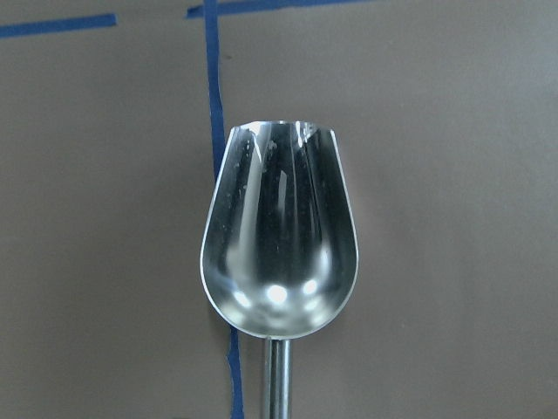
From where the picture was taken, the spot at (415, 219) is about twenty-nine centimetres away.
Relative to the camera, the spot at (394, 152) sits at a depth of twenty-nine centimetres.
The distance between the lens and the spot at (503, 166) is twenty-nine centimetres.
